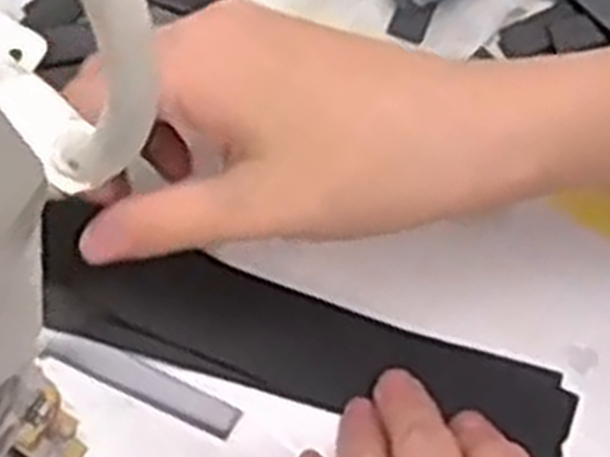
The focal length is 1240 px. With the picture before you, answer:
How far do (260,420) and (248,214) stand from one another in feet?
0.24

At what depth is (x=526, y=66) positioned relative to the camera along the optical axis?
33.4 cm

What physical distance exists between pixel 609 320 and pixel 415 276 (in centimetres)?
5.9

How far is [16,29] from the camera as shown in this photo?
14.88 inches

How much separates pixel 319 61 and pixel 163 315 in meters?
0.10

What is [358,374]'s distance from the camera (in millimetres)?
373

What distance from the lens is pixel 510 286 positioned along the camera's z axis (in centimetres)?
38.0

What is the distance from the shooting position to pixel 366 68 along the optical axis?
0.32 m

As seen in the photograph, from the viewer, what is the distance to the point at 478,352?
37.5cm

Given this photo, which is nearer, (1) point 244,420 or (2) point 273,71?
(2) point 273,71

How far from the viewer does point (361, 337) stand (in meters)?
0.38

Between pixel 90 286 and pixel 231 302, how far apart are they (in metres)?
0.04

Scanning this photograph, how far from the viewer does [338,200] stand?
1.057 feet

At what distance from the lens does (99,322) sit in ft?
1.22

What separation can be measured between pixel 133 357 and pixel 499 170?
0.412 ft

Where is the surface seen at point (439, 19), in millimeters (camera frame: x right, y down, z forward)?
(44, -69, 405)

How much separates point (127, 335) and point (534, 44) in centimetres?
16.2

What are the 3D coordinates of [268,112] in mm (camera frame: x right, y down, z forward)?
(-9, -30, 315)

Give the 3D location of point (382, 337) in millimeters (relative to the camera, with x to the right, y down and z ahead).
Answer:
(23, 33, 376)
